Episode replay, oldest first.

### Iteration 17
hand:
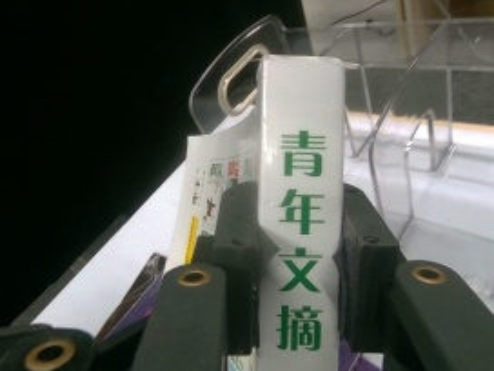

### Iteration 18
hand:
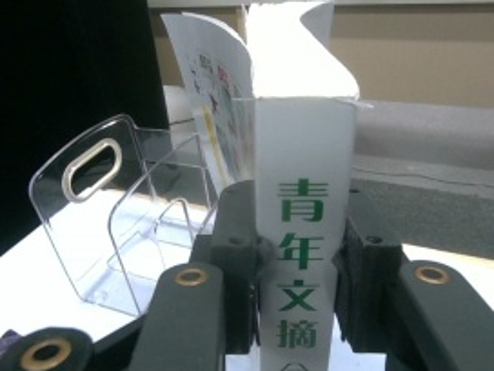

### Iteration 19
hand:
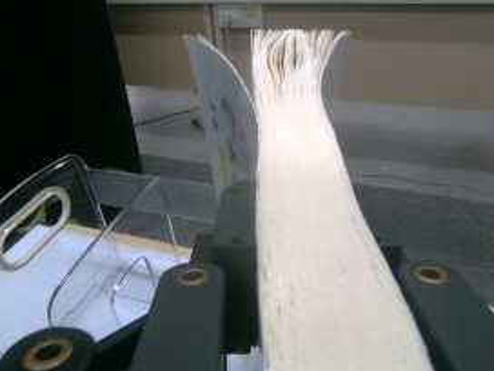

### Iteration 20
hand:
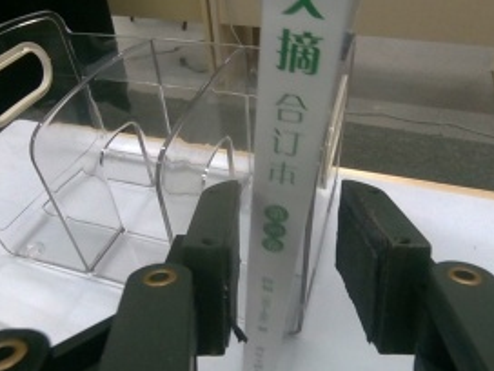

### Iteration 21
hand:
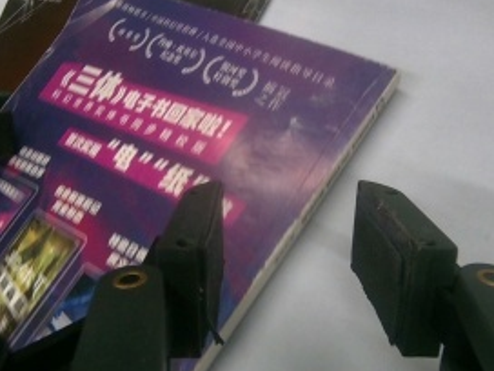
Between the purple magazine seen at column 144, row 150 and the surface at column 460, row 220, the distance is 4.9 inches.
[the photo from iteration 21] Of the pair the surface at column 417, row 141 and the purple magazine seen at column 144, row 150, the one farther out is the purple magazine seen at column 144, row 150.
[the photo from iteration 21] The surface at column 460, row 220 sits 4.8 inches from the camera.
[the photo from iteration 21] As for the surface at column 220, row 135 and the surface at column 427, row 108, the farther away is the surface at column 220, row 135.
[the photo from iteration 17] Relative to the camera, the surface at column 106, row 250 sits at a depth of 17.8 inches.
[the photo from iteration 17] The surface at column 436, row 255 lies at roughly 11.6 inches from the camera.
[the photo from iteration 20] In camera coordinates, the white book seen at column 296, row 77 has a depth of 3.3 inches.
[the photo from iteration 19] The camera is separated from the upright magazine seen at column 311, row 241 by 3.1 inches.
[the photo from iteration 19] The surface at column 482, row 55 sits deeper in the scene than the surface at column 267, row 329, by 46.6 inches.
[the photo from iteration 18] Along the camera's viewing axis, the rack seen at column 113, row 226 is 12.3 inches out.
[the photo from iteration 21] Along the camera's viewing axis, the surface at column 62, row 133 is 7.7 inches out.
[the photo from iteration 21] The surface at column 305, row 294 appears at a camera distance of 5.2 inches.
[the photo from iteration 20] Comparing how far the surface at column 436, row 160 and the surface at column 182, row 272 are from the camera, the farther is the surface at column 436, row 160.
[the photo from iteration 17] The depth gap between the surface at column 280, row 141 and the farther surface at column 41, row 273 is 46.7 inches.
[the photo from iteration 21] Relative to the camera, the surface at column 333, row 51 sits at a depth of 6.1 inches.
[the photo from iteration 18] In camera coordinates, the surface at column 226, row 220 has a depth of 3.4 inches.
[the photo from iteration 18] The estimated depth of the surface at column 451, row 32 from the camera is 50.4 inches.
